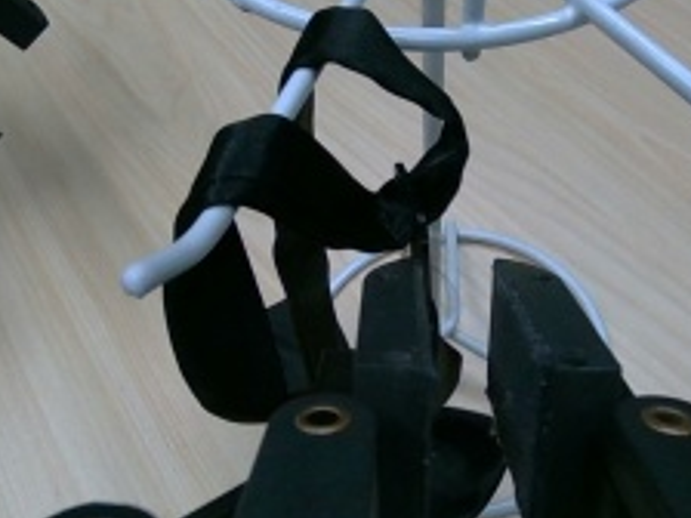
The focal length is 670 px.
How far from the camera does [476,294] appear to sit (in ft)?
1.01

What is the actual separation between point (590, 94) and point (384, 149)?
0.12 meters

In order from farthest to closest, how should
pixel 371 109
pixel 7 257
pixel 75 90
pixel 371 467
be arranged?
pixel 75 90
pixel 371 109
pixel 7 257
pixel 371 467

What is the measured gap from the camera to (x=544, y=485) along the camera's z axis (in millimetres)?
77

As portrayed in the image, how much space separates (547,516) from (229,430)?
8.92 inches

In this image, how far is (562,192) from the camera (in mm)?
336

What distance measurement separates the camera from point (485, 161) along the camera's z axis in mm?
353

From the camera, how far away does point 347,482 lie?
6.1 centimetres

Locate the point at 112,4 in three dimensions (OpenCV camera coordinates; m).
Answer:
(-0.156, -0.171, 0.468)

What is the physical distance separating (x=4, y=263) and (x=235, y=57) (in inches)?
7.08

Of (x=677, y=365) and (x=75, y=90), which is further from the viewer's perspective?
(x=75, y=90)

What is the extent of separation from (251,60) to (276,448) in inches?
15.14

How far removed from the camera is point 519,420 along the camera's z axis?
8.3 cm

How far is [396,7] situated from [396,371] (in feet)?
1.30

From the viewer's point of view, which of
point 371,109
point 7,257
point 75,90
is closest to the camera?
point 7,257

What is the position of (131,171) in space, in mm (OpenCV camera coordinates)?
(-116, -48, 379)

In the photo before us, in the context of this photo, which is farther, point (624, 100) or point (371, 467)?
point (624, 100)

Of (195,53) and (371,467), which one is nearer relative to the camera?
(371,467)

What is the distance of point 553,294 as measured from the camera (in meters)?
0.10

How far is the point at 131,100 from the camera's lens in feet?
1.35

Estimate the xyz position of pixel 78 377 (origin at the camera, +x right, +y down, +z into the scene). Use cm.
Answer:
(-11.9, 5.4, 31.0)

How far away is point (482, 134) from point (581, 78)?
0.07m

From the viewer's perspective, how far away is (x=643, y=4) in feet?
1.34
